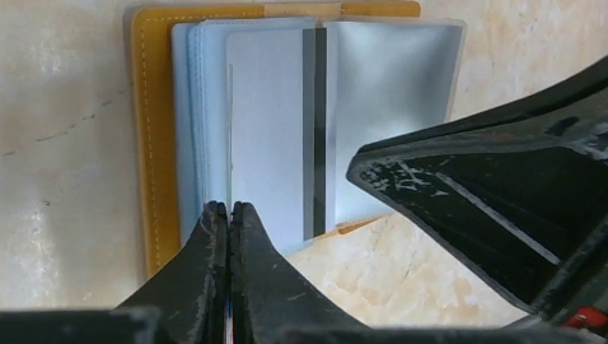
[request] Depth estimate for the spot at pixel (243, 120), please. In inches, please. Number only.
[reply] 7.6
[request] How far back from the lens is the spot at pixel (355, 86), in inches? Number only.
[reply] 9.1
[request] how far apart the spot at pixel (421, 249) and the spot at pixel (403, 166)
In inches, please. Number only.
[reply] 5.3
